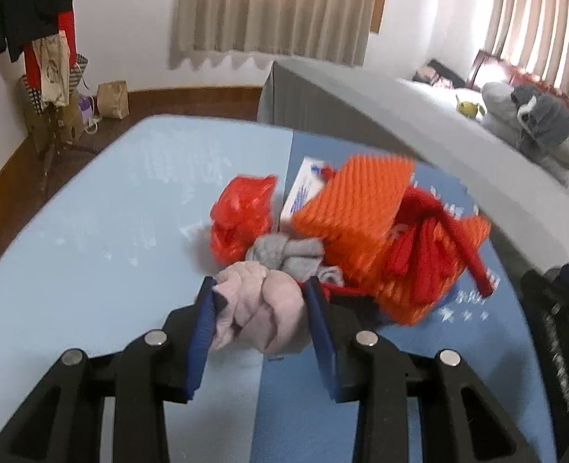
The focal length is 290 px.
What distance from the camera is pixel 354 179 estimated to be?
0.23m

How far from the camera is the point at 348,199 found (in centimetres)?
20.9

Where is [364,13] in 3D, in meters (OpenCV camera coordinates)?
(0.699, -1.767, 1.778)

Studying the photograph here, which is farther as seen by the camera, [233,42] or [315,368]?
[233,42]

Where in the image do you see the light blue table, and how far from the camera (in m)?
(74, 245), 0.223 m

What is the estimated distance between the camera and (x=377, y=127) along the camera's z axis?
0.87 metres

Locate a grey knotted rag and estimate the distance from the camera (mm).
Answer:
(287, 254), 192 mm

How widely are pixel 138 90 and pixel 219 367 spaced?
2149 millimetres

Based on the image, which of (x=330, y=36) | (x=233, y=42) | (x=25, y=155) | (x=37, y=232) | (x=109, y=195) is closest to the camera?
(x=37, y=232)

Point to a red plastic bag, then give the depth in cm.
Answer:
(241, 214), 19.8 cm

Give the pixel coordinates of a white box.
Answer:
[303, 189]

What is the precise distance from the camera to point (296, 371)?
0.608ft

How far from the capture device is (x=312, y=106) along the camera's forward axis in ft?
4.03

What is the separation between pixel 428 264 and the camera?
0.18 metres

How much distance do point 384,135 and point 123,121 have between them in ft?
5.60

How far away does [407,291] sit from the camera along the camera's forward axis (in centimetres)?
16.7

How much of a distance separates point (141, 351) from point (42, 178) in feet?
4.72

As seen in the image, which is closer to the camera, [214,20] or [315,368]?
[315,368]

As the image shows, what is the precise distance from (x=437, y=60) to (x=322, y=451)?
11.147 ft

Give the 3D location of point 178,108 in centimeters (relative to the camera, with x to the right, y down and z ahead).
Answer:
(-77.4, -90.9, 187.6)

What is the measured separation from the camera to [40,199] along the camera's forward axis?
3.121ft
